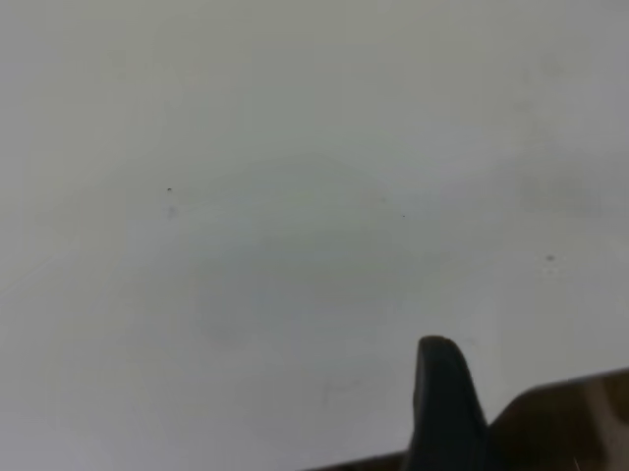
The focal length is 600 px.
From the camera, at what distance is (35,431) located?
418 mm

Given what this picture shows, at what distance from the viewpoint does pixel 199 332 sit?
439 mm

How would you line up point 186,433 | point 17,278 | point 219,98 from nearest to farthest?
1. point 186,433
2. point 17,278
3. point 219,98

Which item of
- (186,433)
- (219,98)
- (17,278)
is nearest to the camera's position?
(186,433)

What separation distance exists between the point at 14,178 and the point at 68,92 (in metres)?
0.09

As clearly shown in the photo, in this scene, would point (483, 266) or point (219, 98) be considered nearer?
point (483, 266)

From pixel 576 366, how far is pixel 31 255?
409 millimetres

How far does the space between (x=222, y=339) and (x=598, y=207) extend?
0.975ft

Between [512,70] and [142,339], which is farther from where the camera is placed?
[512,70]

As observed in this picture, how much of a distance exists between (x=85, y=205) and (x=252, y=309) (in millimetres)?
165

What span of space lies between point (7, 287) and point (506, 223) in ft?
1.25

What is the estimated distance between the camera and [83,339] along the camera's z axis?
17.43 inches

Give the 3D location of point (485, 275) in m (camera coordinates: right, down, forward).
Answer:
(0.120, 0.024, 0.444)

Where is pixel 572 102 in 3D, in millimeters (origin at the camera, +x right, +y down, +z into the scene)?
(205, -115, 497)

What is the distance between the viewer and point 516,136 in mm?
488

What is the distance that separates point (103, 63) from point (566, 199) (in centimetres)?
41.0

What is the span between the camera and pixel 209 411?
1.368 ft

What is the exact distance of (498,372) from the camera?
41.6 cm

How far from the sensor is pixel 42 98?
0.53m

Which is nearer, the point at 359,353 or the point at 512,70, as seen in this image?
the point at 359,353

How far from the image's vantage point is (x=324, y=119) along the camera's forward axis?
1.661 feet

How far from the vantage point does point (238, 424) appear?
1.353ft

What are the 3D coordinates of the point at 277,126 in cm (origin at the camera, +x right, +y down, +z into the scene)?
(-3.7, -9.9, 50.7)
